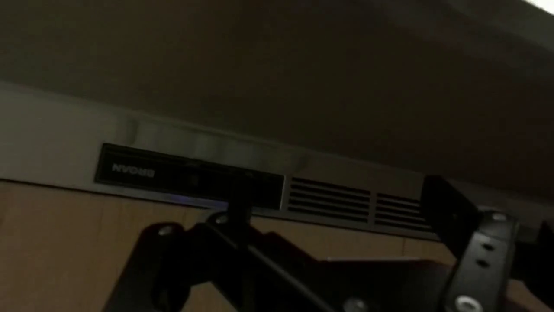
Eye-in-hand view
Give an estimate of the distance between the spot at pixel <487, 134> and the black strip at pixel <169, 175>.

About 24.1 cm.

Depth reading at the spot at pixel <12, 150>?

I'd say 21.7 cm.

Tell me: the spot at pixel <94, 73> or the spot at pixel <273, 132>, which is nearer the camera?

the spot at pixel <94, 73>

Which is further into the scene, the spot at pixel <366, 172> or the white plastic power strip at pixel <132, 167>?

I can't see the white plastic power strip here.

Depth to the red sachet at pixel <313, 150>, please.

I can't spot any red sachet.

